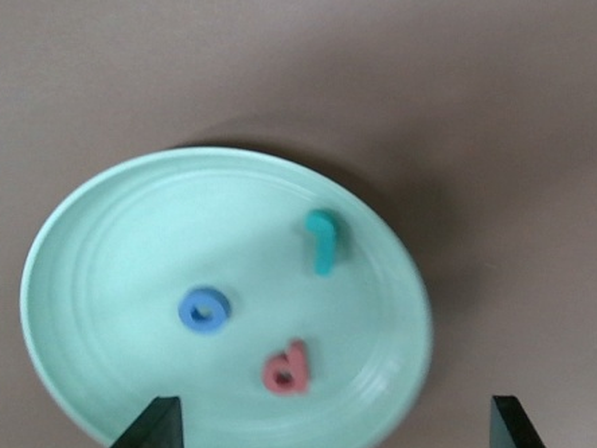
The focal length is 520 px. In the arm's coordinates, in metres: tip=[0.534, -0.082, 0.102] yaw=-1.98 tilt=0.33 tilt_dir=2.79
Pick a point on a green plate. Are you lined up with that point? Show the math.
Green plate: pixel (171, 224)
Spot straight below the gripper: (345, 248)
Offset right in the picture ≈ -0.085 m
Offset up in the picture ≈ 0.014 m
Picture right, in the arm's axes = (cos(yaw), sin(yaw)) = (cos(-1.98), sin(-1.98)) = (-0.398, -0.917)
Picture up, in the arm's axes = (-sin(yaw), cos(yaw)) = (0.917, -0.398)
Move = offset right · picture right + offset up · picture up = -0.085 · (-0.398, -0.917) + 0.014 · (0.917, -0.398) = (0.047, 0.072) m
Target = tip + move = (0.534, -0.082) + (0.047, 0.072) = (0.581, -0.010) m
Distance to move = √(0.047² + 0.072²) = 0.086 m
Lined up (within 0.02 m)? 0.086 ≥ 0.02, so no
